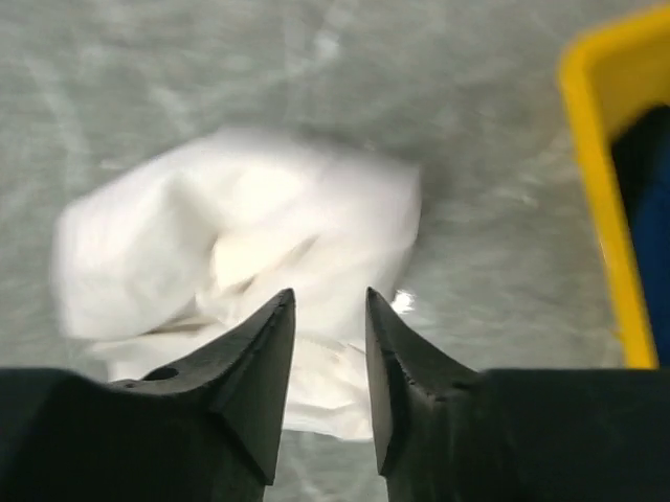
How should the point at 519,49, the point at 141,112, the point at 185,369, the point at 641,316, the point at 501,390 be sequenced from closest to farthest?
the point at 501,390
the point at 185,369
the point at 641,316
the point at 519,49
the point at 141,112

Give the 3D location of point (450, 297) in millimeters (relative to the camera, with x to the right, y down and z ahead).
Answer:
(83, 37, 318)

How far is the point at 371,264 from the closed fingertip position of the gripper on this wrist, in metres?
0.125

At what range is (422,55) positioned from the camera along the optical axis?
286 mm

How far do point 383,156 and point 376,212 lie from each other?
67 millimetres

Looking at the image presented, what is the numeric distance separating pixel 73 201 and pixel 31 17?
168mm

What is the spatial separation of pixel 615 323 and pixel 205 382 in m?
0.308

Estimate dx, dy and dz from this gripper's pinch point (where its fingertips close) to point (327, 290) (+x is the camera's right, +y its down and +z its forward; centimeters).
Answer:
(-0.6, 1.0, 13.3)

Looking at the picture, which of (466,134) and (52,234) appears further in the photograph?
(52,234)

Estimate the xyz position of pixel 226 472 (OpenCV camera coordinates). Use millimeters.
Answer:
(-20, 38, 69)

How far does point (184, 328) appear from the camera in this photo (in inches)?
13.95

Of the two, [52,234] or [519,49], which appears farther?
[52,234]

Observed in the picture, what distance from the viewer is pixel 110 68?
1.181 ft

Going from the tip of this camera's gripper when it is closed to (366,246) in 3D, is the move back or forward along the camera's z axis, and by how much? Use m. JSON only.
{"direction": "forward", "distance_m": 0.119}

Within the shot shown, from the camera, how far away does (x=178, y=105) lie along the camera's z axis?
0.349 metres

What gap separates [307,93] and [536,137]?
16.9 centimetres

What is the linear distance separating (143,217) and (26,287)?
10.85 inches

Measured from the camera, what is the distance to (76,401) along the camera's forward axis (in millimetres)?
33

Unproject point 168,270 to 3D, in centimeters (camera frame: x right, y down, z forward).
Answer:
(-13.1, 1.6, 30.8)

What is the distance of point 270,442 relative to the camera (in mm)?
96

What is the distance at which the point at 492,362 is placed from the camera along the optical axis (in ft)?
1.050

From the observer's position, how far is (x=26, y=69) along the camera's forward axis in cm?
38.6

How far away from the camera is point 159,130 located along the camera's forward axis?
359mm

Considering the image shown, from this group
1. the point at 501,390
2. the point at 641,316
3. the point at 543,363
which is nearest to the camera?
the point at 501,390

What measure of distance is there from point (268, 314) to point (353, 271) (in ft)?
0.530

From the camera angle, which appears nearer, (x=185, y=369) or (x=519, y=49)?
(x=185, y=369)

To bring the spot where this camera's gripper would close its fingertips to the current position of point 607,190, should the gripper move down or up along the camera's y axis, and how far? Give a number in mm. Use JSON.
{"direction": "up", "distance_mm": 50}
